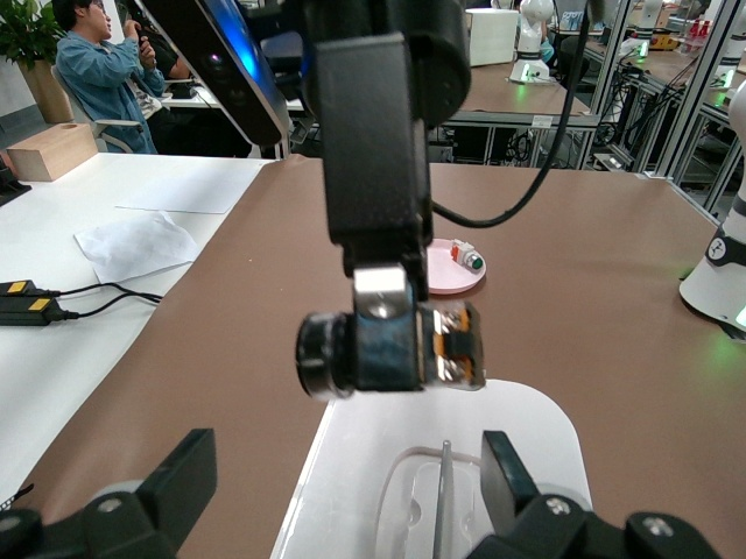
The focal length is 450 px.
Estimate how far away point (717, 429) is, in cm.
60.3
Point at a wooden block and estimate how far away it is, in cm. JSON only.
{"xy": [44, 156], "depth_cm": 122.4}
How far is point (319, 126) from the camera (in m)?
0.196
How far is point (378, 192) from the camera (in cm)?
19.2
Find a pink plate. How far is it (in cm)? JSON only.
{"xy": [449, 278], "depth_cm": 86.9}
